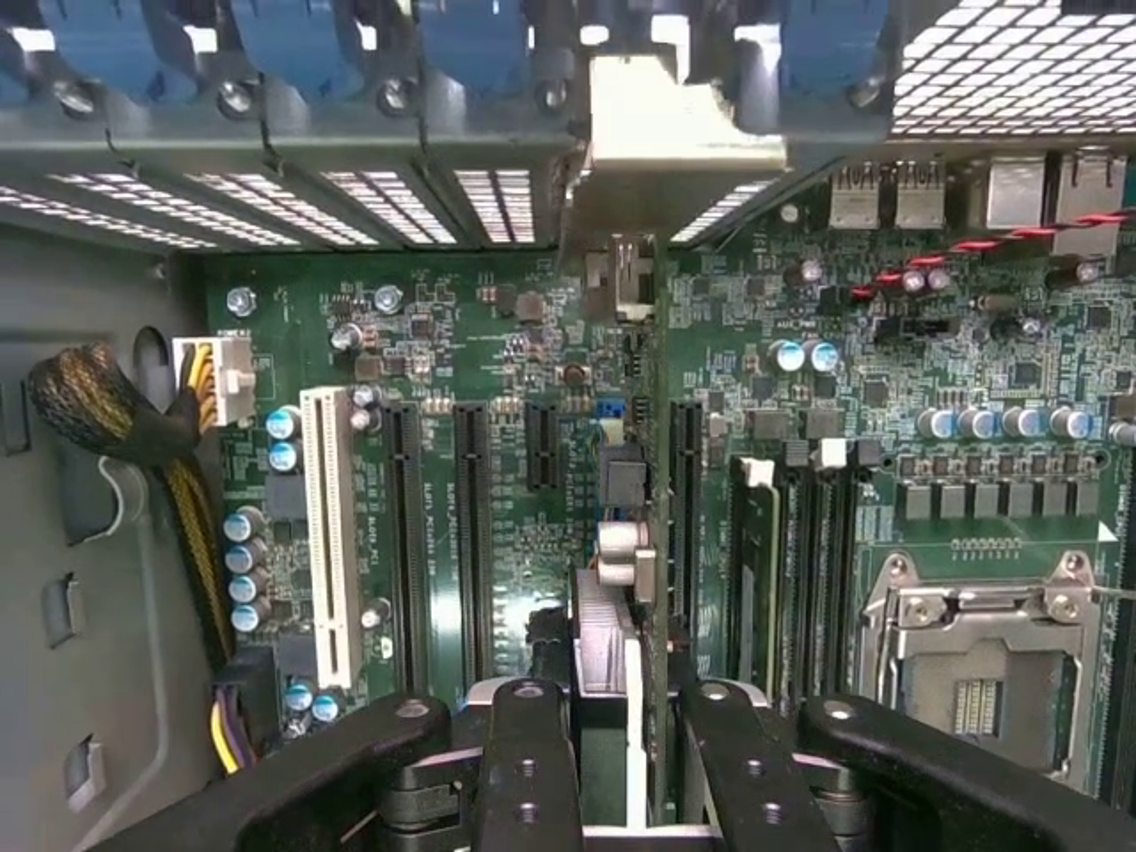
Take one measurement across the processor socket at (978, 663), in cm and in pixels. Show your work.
True span ~ 7.7 cm
Edge pixels: (859, 655), (1096, 672)
Span in the image = sqrt((1096 - 859)**2 + (672 - 655)**2) = 238 px
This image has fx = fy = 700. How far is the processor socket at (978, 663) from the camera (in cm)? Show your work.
Depth = focal length * true span / span in the image = 700 * 7.7 / 238 = 22.6 cm
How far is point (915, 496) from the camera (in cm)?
20.4
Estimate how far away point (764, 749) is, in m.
0.091
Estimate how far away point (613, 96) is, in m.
0.089
